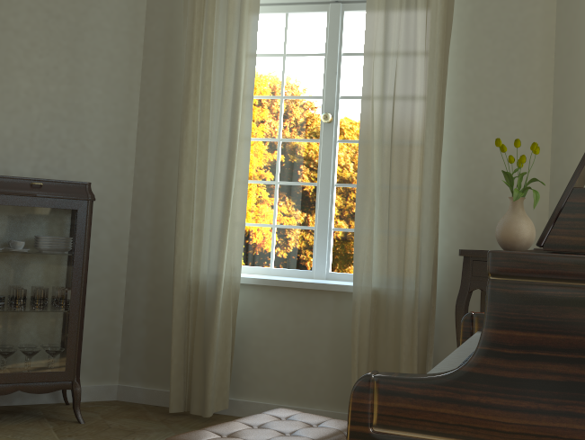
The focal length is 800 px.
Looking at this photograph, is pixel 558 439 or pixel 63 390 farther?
pixel 63 390

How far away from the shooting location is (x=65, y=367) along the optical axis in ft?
15.4

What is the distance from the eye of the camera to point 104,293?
5318 mm

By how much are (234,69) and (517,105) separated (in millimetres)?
1720

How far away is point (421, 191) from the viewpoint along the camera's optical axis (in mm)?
4516

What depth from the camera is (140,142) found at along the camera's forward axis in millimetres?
5373

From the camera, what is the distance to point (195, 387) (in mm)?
4957

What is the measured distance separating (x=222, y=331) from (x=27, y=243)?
1236mm

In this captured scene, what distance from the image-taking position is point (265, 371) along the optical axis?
5013 millimetres

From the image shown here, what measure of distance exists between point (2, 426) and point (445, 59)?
322cm

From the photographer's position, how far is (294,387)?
4.95m

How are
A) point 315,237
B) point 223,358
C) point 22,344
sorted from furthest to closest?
point 315,237, point 223,358, point 22,344

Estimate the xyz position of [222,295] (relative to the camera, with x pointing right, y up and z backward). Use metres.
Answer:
(-0.42, -0.45, -4.89)

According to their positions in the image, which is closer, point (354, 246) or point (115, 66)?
point (354, 246)

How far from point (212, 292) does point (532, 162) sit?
204cm

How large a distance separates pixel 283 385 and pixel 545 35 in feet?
8.58

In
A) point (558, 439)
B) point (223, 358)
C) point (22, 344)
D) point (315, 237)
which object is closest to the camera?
point (558, 439)

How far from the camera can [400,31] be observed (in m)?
4.60

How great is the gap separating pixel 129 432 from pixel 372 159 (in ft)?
6.74

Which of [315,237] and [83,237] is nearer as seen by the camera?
[83,237]

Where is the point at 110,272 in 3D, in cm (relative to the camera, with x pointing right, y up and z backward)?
(-119, -34, -533)

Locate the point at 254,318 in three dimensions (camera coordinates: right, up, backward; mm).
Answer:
(-233, -616, -5051)

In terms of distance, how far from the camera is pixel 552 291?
4.58 feet
